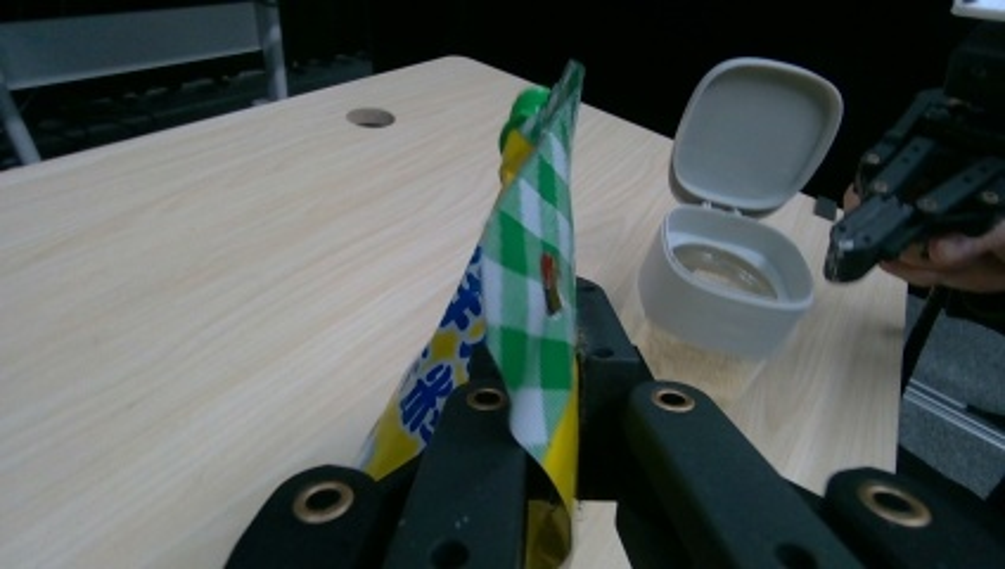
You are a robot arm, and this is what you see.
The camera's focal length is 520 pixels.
**Do you know how wide the lid is?**
76 mm.

**Checking: how far is the lid from my camera right now?**
268 mm.

